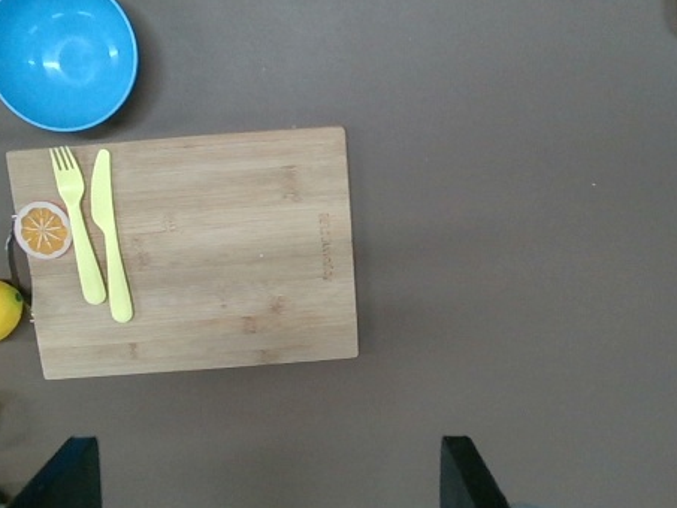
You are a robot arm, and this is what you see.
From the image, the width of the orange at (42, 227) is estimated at 5.3 cm.
